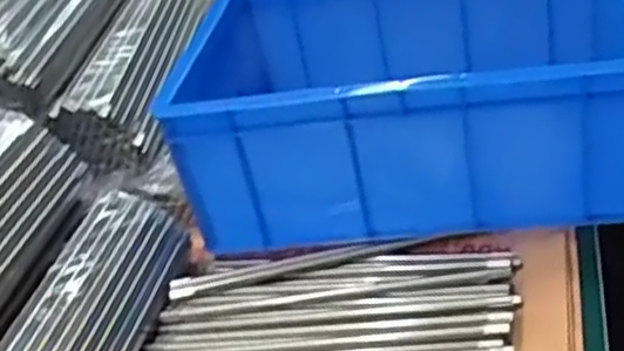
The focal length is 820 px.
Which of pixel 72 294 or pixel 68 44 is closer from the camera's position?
pixel 72 294

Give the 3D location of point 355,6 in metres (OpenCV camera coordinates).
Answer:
(0.041, -0.156, 0.764)

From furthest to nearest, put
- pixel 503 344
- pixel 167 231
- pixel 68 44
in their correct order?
1. pixel 68 44
2. pixel 167 231
3. pixel 503 344

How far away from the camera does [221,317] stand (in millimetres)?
561

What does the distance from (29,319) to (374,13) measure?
1.360 ft

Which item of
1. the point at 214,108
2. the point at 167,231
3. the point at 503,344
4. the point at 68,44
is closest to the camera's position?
the point at 503,344

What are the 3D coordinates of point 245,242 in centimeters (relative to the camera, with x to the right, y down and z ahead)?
(-4.8, 4.9, 60.7)

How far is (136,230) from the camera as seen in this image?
22.70 inches

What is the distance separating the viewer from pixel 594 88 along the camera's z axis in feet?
1.646

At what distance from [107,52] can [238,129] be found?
18.4 cm

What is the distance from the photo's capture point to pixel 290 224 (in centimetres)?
59.6

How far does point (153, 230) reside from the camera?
590mm

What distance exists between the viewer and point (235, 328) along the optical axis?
1.805 feet

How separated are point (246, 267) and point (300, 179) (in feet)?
0.262

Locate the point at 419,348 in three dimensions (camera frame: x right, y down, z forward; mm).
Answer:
(67, 107, 504)

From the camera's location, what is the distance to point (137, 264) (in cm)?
56.8

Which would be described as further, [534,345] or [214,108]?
[214,108]

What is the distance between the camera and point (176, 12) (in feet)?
2.593

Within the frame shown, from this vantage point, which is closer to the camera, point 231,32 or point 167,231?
point 167,231

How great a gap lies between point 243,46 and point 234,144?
22.8cm

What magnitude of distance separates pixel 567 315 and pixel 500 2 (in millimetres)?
321

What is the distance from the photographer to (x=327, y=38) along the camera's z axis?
2.562 ft

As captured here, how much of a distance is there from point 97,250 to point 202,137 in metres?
0.100
